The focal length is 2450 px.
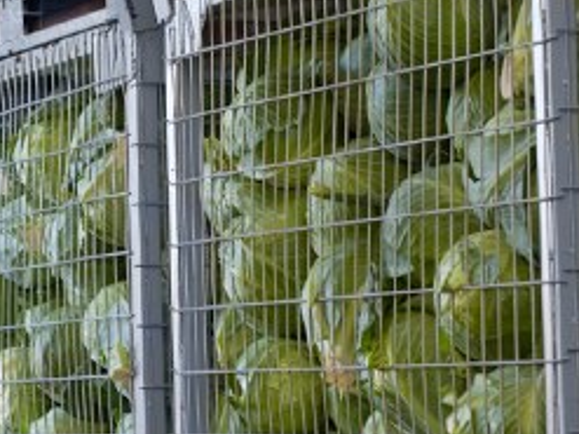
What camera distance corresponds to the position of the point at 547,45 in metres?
4.09

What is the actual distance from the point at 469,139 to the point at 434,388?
449 mm

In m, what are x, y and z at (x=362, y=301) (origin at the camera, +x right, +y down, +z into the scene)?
(0.13, 0.16, 4.58)

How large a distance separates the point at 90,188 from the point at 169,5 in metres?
0.53

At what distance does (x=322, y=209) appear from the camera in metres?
4.71

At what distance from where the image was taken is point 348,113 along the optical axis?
4739mm

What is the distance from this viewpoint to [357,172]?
4635 mm

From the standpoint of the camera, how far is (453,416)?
14.1ft

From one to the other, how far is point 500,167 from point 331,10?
879 mm

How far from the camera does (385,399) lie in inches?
177

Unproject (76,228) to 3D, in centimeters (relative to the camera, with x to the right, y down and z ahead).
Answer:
(-49, 3, 566)

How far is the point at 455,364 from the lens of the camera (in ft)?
13.9

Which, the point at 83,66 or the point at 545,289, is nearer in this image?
the point at 545,289

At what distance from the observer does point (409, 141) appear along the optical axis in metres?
4.44

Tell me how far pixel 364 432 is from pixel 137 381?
3.02 ft

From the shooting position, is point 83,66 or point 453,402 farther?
point 83,66

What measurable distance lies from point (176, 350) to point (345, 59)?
82 cm

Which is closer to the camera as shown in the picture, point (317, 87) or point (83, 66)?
point (317, 87)

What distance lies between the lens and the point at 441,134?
4.39 m

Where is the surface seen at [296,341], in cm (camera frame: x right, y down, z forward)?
(1, 24, 488)

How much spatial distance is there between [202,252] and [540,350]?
3.86 ft
